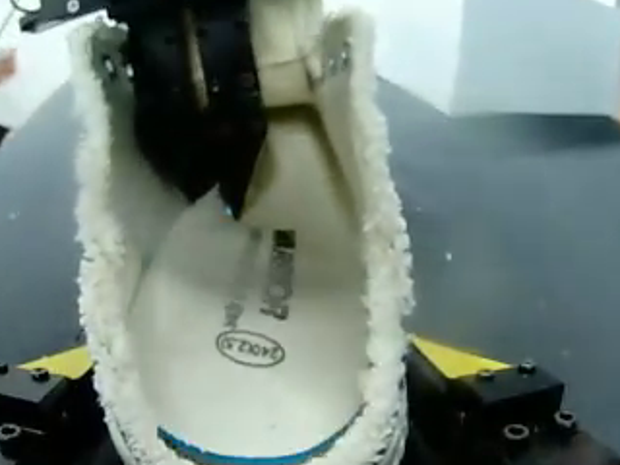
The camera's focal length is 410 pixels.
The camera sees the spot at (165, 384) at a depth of 90 mm.
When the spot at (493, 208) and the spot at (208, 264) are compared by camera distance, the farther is the spot at (493, 208).
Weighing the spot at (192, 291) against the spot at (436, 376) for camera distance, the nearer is the spot at (436, 376).
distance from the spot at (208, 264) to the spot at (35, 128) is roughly 290 mm
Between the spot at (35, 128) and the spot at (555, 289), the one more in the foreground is the spot at (555, 289).
